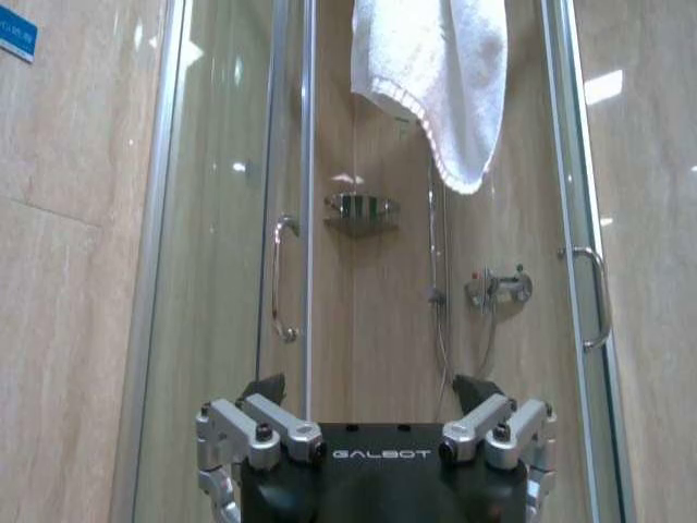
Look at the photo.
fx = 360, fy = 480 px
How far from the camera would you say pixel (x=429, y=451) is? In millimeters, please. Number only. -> 129
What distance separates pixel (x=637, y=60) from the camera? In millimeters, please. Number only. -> 1036
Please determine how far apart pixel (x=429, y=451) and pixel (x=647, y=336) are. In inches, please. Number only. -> 42.2
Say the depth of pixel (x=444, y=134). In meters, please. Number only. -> 0.489
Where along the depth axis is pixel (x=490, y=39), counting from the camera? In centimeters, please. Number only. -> 48.5
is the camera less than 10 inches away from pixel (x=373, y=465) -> yes
